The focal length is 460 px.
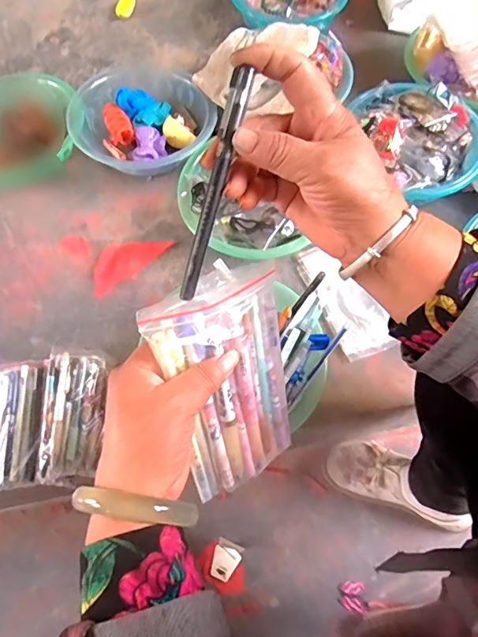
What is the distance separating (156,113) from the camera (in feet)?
2.616

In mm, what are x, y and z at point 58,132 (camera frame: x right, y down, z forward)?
(-318, -327, 805)

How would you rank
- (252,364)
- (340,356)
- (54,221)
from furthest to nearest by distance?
(54,221), (340,356), (252,364)

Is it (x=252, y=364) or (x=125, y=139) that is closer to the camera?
(x=252, y=364)

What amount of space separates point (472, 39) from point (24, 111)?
2.498ft

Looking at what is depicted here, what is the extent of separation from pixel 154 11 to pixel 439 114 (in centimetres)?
67.8

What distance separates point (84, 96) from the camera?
2.523 ft

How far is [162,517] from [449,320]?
21.1 cm

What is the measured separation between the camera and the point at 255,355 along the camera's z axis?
0.329 metres

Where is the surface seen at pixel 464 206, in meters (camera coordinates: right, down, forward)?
(0.372, -0.185, 0.754)

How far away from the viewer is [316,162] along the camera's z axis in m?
0.258

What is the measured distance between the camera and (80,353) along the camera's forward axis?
61.5 centimetres

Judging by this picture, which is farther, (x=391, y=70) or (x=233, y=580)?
(x=391, y=70)

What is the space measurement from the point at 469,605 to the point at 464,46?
0.778m

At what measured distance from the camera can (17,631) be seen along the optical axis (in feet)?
2.214

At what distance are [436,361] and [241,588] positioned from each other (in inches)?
22.01

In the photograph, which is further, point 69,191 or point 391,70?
point 391,70

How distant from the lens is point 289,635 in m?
0.673

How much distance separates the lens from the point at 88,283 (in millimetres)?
715

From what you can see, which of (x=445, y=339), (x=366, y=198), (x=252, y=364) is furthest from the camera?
(x=252, y=364)

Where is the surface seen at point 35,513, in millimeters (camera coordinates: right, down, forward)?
(-336, 323, 757)

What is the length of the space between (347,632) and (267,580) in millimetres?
133

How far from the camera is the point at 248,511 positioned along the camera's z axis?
29.10 inches
